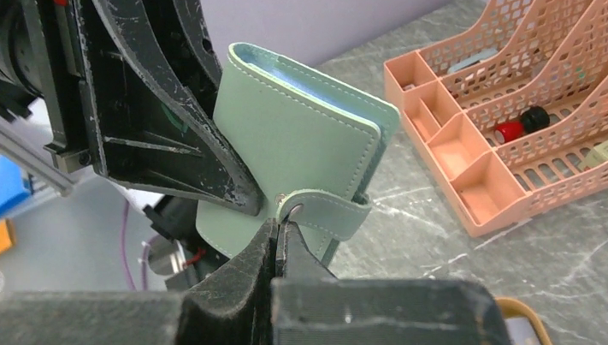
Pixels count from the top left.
From where the camera sits, does the spot at pixel 115,50 lie nearer than the spot at pixel 477,6?
Yes.
Is the separation between the spot at pixel 600,74 and the camera under 60 inches?
Yes.
How far back from the lens is the spot at pixel 380,305 in inches? Just the number.
1.3
Is the spot at pixel 112,111 nearer to the camera than the spot at pixel 77,250, or the other way round?
spot at pixel 112,111
